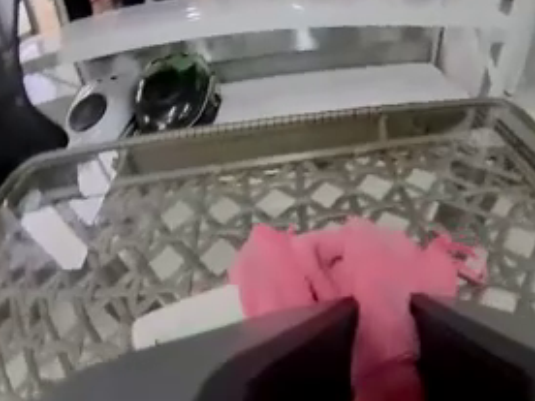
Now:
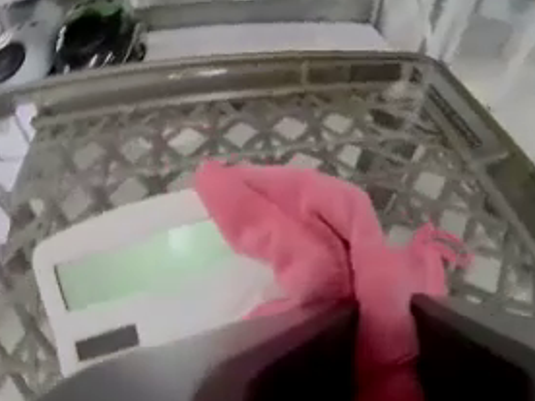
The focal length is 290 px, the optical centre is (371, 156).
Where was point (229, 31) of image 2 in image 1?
[298, 80]
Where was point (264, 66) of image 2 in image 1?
[343, 124]
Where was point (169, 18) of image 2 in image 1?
[240, 70]
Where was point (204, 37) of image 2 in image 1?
[273, 87]
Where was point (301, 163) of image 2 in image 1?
[384, 223]
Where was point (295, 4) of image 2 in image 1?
[357, 50]
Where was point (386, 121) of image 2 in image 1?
[468, 173]
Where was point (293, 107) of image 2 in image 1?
[375, 165]
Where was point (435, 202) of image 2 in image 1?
[528, 261]
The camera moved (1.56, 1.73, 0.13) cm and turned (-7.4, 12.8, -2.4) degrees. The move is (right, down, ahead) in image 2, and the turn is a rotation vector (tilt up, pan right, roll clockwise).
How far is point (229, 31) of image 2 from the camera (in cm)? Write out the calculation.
Match in image 1: (298, 80)
Lens distortion: too large to triangulate
Depth by eye ~ 125.9 cm
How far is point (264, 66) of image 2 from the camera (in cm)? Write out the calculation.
Match in image 1: (343, 124)
Lens distortion: too large to triangulate
Depth by eye ~ 27.7 cm
